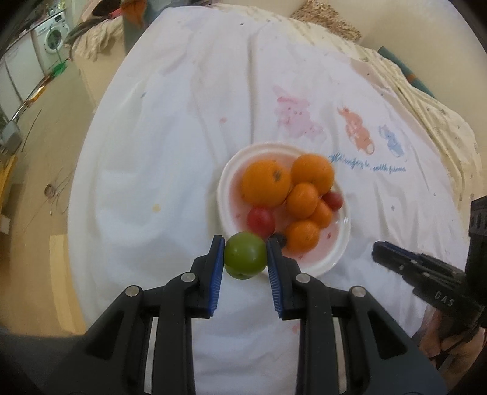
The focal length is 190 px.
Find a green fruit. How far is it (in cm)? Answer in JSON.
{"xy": [246, 252], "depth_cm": 11.4}
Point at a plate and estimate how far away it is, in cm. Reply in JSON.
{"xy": [320, 259], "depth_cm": 21.9}
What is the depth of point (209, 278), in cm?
7.7
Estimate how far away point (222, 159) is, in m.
0.25
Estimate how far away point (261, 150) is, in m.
0.26
